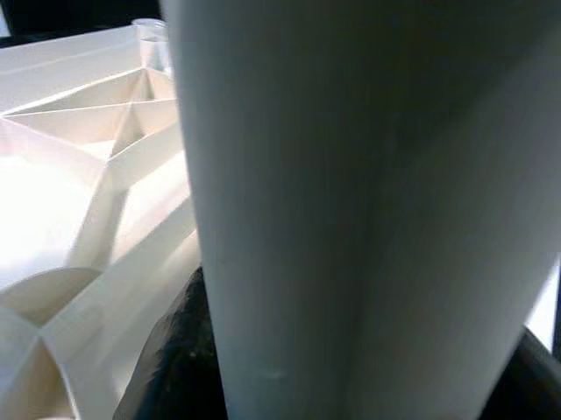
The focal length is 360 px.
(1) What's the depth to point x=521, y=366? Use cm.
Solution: about 6.1 cm
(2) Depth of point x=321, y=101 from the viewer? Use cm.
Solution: about 4.3 cm
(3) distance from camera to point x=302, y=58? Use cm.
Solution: about 4.2 cm
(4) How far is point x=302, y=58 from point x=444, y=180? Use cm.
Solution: about 2.3 cm
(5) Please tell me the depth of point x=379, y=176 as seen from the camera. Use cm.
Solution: about 4.5 cm
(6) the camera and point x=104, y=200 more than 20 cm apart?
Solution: yes
